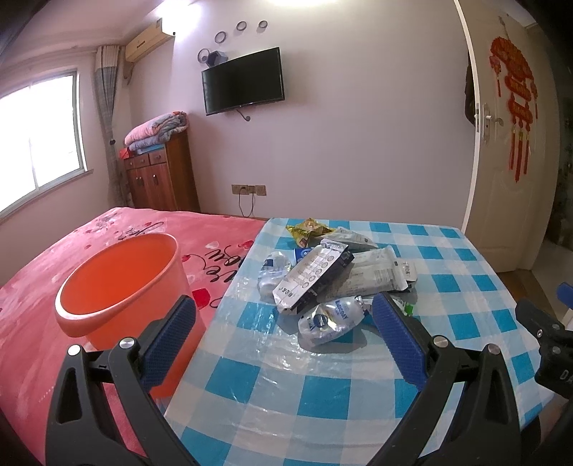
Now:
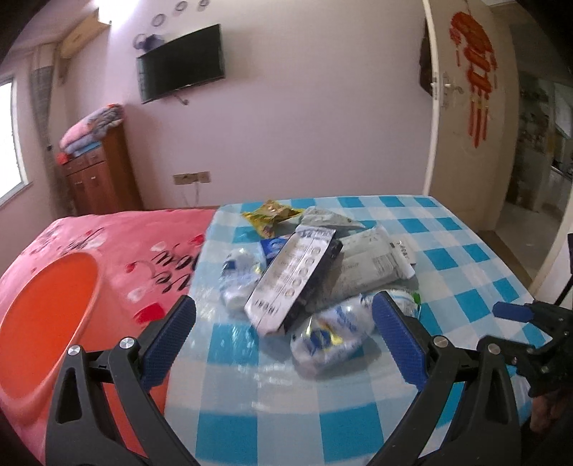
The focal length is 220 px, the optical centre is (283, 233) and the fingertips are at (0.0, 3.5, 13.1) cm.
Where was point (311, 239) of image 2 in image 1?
[329, 250]
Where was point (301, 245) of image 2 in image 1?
[321, 253]
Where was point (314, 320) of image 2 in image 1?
[319, 307]
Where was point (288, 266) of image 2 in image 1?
[309, 267]
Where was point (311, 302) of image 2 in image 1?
[321, 295]
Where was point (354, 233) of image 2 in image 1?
[367, 250]
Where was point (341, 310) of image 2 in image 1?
[339, 302]
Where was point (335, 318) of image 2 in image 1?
[334, 307]
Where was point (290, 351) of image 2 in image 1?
[297, 327]
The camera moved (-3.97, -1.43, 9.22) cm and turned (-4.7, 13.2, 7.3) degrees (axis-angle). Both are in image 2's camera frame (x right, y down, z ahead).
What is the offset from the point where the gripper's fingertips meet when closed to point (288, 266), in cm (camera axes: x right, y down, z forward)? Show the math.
Same point in image 1: (309, 267)
Lens distortion: small
Without the rotation = (309, 267) rotated by (4.7, -13.2, -7.3) degrees = (261, 248)
Disparity in x = 261 - 288 = -27 px
Pixels from centre = 261 - 283 = -22 px
Depth = (focal length * move right - pixels from centre * move ahead) / disparity = (220 * (-3.97) - (-22) * 9.22) / (-27) = (-873.4 - (-202.84)) / (-27) = -670.56 / (-27) = 24.8 cm
Right of the camera = (x - centre x) * depth / focal length = (288 - 283) * 24.8 / 220 = 0.6 cm
Down from the camera = (y - centre y) * depth / focal length = (266 - 233) * 24.8 / 220 = 3.7 cm
Offset = (right, down, depth) - fingertips = (0.6, 3.7, 24.8) - (0.0, 3.5, 13.1) = (0.6, 0.2, 11.7) cm
Between the fingers? no
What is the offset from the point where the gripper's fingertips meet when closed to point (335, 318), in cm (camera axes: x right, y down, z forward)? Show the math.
Same point in image 1: (334, 307)
Lens distortion: small
Without the rotation = (334, 307) rotated by (4.7, -13.2, -7.3) degrees = (289, 282)
Disparity in x = 289 - 335 = -46 px
Pixels from centre = 289 - 283 = 6 px
Depth = (focal length * move right - pixels from centre * move ahead) / disparity = (220 * (-3.97) - 6 * 9.22) / (-46) = (-873.4 - 55.32) / (-46) = -928.72 / (-46) = 20.2 cm
Right of the camera: about 5.2 cm
Down from the camera: about 8.3 cm
Offset = (right, down, depth) - fingertips = (5.2, 8.3, 20.2) - (0.0, 3.5, 13.1) = (5.2, 4.8, 7.1) cm
Between the fingers? no
